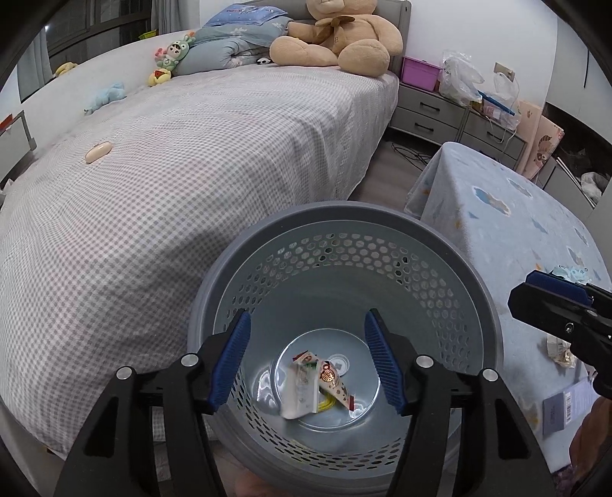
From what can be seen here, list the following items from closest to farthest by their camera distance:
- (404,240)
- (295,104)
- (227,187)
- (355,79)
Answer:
(227,187), (404,240), (295,104), (355,79)

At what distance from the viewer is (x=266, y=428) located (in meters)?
0.17

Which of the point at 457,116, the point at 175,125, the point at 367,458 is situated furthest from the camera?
the point at 457,116

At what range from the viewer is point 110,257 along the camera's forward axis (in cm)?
13.3

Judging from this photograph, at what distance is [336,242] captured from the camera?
0.874 ft

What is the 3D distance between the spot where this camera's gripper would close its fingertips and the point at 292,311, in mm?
179

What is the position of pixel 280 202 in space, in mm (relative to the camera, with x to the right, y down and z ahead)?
(-36, -77, 303)

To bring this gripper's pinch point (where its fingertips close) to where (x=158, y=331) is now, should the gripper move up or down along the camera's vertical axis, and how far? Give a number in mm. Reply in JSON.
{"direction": "down", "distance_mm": 28}

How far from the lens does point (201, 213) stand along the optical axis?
193 mm

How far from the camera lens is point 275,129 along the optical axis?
27.5cm

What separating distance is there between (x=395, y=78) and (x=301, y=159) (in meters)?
1.23

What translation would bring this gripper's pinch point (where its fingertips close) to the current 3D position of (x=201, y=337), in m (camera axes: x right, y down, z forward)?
(-0.073, 0.018, 0.015)

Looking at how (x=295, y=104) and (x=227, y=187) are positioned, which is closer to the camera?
(x=227, y=187)

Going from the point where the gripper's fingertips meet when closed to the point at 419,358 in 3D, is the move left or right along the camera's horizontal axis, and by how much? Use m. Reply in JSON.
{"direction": "right", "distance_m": 0.041}

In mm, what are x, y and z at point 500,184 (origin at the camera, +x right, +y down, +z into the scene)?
(418, -166, 360)

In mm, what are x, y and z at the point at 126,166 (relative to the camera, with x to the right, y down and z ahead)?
(-209, -109, 195)

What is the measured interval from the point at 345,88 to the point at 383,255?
46.3 cm

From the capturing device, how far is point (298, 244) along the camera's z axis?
0.25 m

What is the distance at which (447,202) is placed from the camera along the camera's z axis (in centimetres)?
35.1

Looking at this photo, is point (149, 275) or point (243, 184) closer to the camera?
point (149, 275)

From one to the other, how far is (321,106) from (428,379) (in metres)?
0.45

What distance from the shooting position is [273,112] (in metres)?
0.29

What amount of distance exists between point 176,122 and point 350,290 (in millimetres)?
361

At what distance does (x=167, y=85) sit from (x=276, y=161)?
0.95m

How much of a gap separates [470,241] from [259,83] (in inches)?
21.77

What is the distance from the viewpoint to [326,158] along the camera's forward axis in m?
0.40

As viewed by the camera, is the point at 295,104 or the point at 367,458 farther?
the point at 295,104
